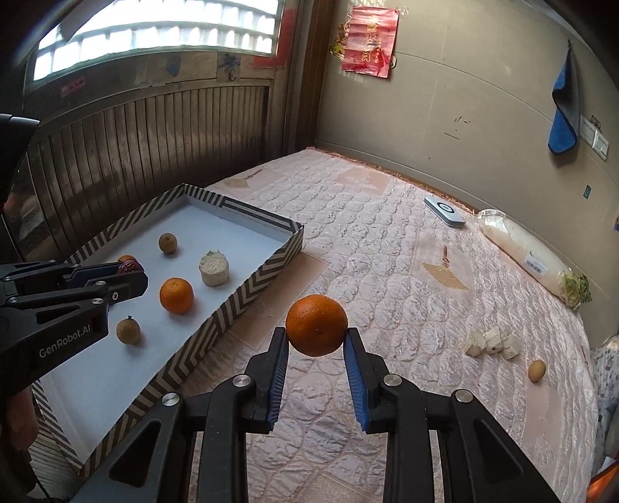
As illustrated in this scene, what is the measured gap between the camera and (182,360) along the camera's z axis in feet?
0.49

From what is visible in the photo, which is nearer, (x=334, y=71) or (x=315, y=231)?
(x=315, y=231)

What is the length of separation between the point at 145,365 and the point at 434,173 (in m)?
0.85

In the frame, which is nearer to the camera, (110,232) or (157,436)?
(157,436)

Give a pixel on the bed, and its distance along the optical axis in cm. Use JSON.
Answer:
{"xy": [387, 271], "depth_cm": 28.5}

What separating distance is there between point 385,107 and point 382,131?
8.9 cm

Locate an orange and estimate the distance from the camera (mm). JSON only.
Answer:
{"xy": [316, 324], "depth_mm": 108}

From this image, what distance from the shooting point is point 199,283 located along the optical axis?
232 mm

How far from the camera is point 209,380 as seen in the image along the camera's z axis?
0.541 ft

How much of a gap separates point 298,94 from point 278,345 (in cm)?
78.9

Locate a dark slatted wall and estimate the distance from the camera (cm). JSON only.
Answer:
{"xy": [135, 147], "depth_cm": 30.8}

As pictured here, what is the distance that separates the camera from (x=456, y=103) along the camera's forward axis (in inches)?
19.04

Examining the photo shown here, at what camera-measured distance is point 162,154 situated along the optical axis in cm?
37.2

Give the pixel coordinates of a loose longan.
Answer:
(537,370)

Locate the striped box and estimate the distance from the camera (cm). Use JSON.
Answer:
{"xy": [255, 292], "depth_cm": 22.0}

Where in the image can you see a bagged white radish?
(530, 257)

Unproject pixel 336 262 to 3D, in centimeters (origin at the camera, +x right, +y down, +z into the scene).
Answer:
(3.0, -1.5, 28.1)

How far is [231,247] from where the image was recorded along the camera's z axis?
0.911 feet

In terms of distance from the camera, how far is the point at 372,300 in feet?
0.81

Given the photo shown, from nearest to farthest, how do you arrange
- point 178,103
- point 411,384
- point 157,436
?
point 157,436 → point 411,384 → point 178,103

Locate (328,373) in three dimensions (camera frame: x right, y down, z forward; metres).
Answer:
(0.014, 0.081, 0.185)

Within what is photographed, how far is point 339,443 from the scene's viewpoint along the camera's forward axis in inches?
5.64

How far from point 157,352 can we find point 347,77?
0.88 m
